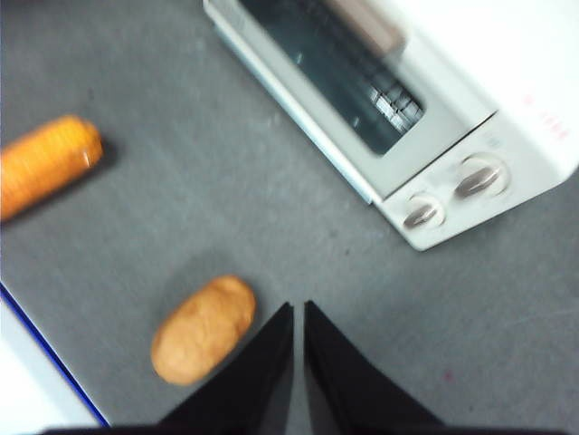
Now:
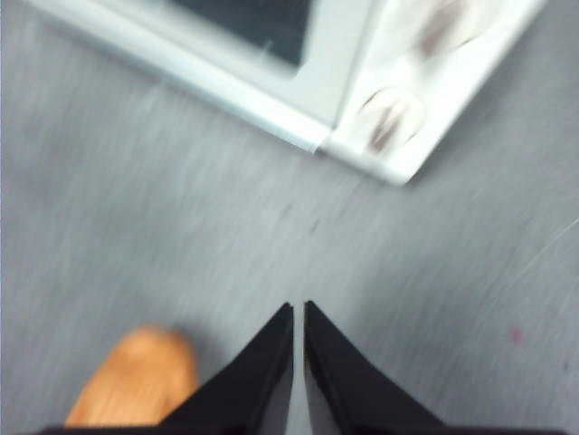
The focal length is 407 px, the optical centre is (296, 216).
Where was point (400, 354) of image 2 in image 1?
[370, 357]
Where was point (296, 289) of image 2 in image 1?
[320, 290]
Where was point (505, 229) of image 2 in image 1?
[470, 305]
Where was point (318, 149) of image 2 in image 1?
[371, 201]
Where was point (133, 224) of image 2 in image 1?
[233, 206]
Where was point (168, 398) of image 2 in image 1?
[238, 325]
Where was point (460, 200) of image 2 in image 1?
[448, 274]
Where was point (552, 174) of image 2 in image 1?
[519, 281]
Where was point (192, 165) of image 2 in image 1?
[281, 180]
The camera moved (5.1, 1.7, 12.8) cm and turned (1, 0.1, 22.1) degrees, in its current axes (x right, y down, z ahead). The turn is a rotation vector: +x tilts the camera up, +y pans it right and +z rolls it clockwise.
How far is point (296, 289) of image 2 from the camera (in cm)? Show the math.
In image 1: (320, 290)
Lens distortion: small
Without the rotation = (320, 290) rotated by (-1, -0.1, -22.1) degrees = (347, 283)
Disparity in x = 347 - 296 = 51 px
Pixels from centre = 347 - 296 = 51 px
Depth = (focal length · move right - pixels from centre · move ahead) / disparity = (407 · 5.1 - 51 · 12.8) / 51 = (2075.7 - 652.8) / 51 = 1422.9 / 51 = 27.9 cm
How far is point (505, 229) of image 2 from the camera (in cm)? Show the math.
In image 1: (470, 305)
Lens distortion: small
Without the rotation = (470, 305) rotated by (-1, -0.1, -22.1) degrees = (492, 240)
Disparity in x = 492 - 505 = -13 px
Pixels from centre = 492 - 296 = 196 px
Depth = (focal length · move right - pixels from centre · move ahead) / disparity = (407 · 5.1 - 196 · 12.8) / (-13) = (2075.7 - 2508.8) / (-13) = -433.1 / (-13) = 33.3 cm
